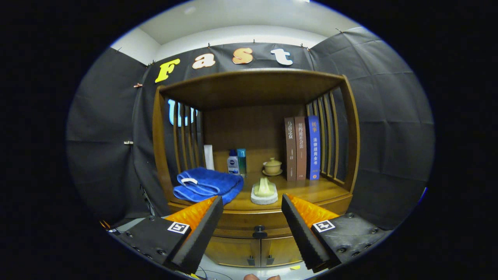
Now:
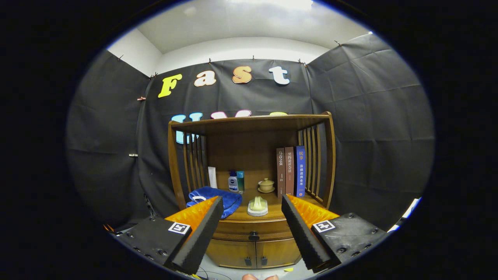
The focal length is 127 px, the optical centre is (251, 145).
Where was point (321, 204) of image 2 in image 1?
[342, 187]
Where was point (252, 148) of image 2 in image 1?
[255, 124]
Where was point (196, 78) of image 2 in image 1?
[194, 61]
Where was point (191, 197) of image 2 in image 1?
[180, 180]
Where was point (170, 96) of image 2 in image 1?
[167, 80]
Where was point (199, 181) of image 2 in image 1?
[193, 162]
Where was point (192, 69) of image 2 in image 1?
[190, 53]
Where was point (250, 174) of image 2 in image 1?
[253, 153]
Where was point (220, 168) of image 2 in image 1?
[217, 148]
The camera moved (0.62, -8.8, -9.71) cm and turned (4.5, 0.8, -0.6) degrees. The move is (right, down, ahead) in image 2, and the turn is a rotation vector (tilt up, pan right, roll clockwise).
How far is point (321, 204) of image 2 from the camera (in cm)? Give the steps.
Same point in image 1: (342, 187)
Lens distortion: too large to triangulate
Estimated depth ≈ 38.7 cm
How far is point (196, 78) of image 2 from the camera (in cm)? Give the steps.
Same point in image 1: (194, 61)
Lens distortion: too large to triangulate
Estimated depth ≈ 105.0 cm
